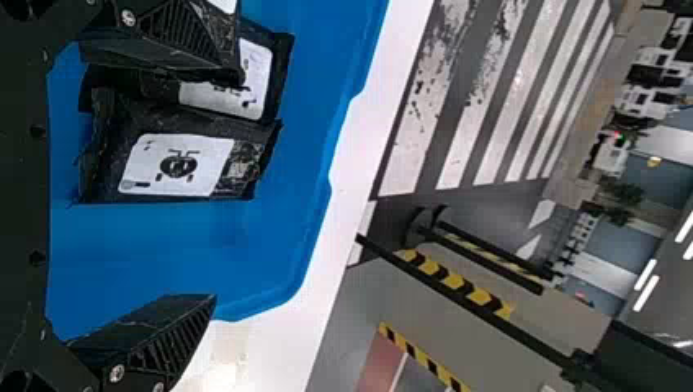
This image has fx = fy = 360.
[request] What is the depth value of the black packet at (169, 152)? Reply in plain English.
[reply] Relative to the camera, the black packet at (169, 152) sits at a depth of 0.232 m.
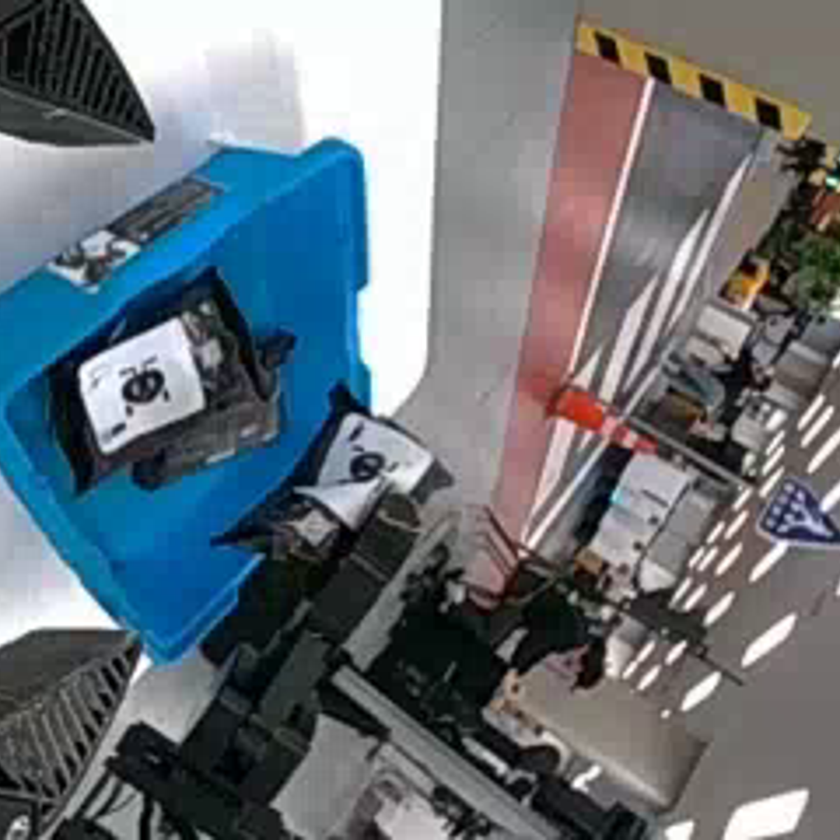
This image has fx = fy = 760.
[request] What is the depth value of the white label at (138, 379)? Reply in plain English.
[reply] Relative to the camera, the white label at (138, 379) sits at a depth of 0.404 m.
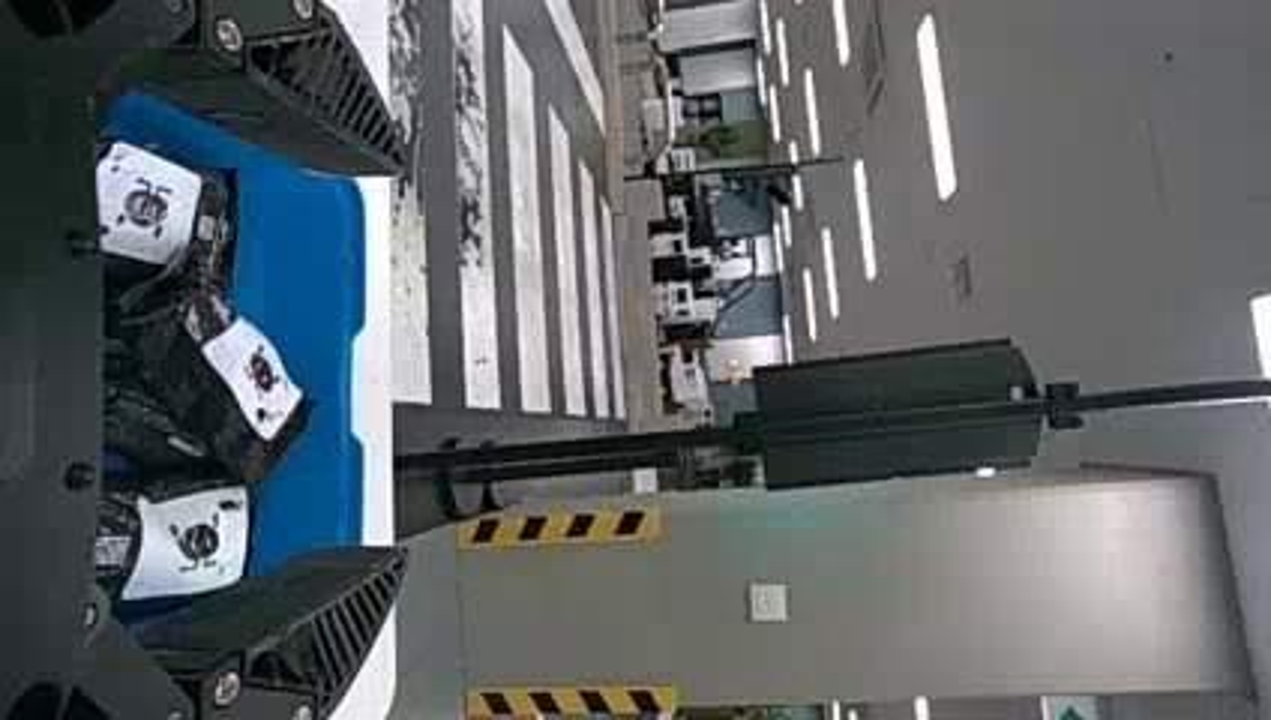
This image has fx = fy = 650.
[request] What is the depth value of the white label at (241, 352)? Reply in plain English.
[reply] Relative to the camera, the white label at (241, 352) sits at a depth of 0.375 m.
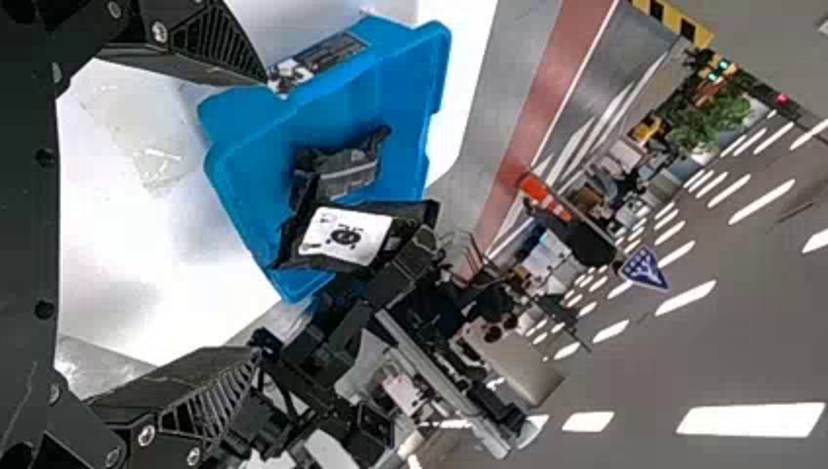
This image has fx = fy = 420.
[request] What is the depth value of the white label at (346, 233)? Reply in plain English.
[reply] Relative to the camera, the white label at (346, 233) sits at a depth of 0.341 m.
